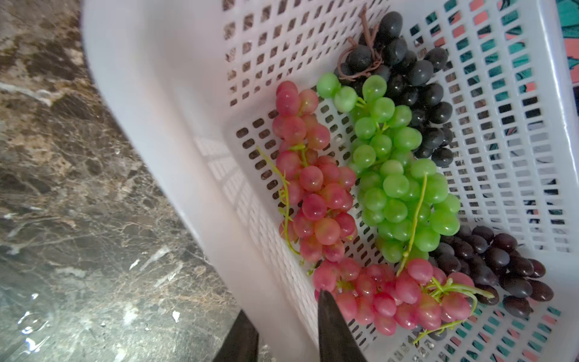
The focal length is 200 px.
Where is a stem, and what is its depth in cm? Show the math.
Position in the image: (415, 219)
Endpoints: (400, 273), (426, 180)
Apparent size = sqrt((426 - 400)**2 + (273 - 180)**2) = 97 px
Actual size ~ 6.9 cm
Distance from the camera = focal length * actual size / apparent size = 200 * 6.9 / 97 = 14.2 cm
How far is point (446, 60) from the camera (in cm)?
15.7
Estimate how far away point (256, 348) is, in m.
0.07
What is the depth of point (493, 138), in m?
0.17
